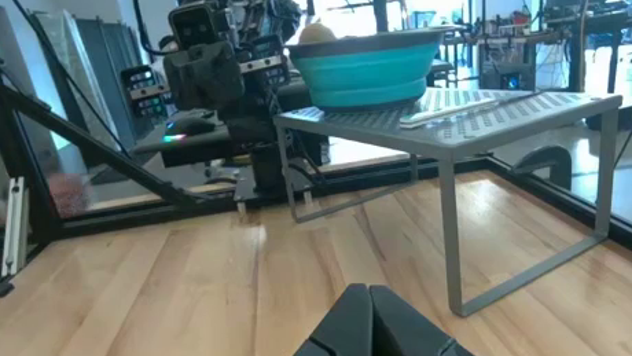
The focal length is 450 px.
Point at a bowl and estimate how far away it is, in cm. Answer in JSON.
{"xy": [364, 72], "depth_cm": 46.9}
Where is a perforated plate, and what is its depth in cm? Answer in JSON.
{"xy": [465, 134], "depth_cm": 35.8}
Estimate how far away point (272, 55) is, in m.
0.53
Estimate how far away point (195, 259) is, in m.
0.57
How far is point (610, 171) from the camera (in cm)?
45.6
